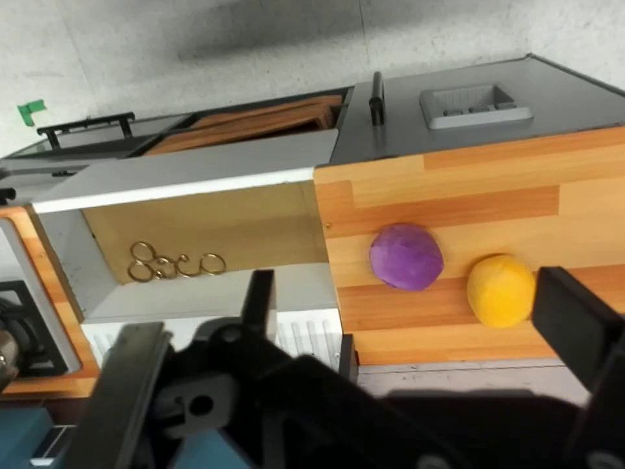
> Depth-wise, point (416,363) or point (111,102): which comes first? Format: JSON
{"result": "point (416,363)"}
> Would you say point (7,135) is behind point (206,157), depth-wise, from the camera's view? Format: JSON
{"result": true}
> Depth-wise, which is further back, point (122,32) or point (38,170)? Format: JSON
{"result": "point (122,32)"}
